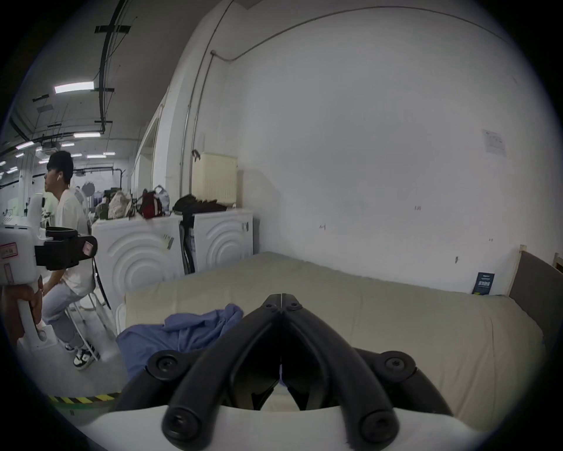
**Question:** What's the z-distance of the spot at (x=141, y=279) from the camera?
**Answer:** 707 mm

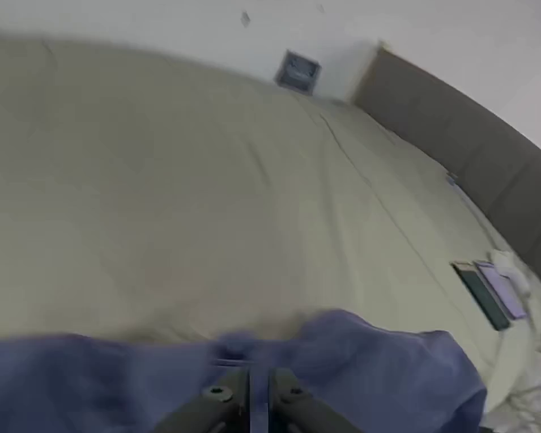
**Question:** What's the z-distance of the spot at (x=275, y=47) from the camera?
**Answer:** 1176 mm

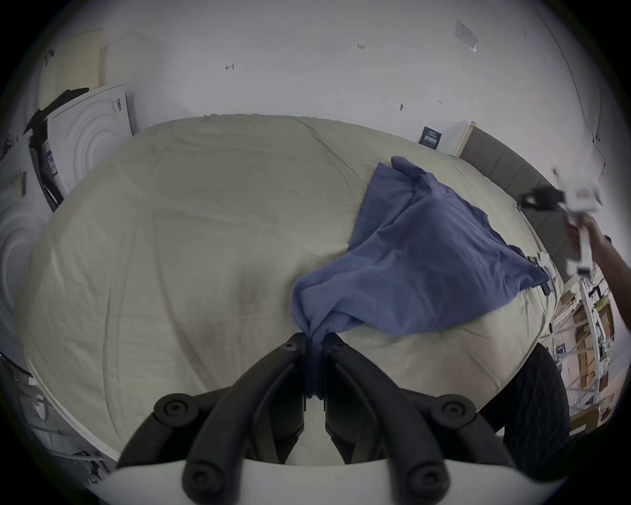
**Question:** What's the z-distance of the spot at (x=293, y=210) from the camera?
**Answer:** 252 mm

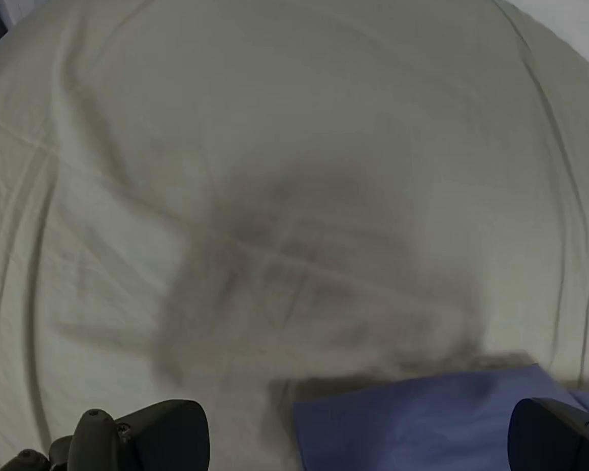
**Question:** What's the z-distance of the spot at (x=429, y=314) from the camera?
**Answer:** 108 mm

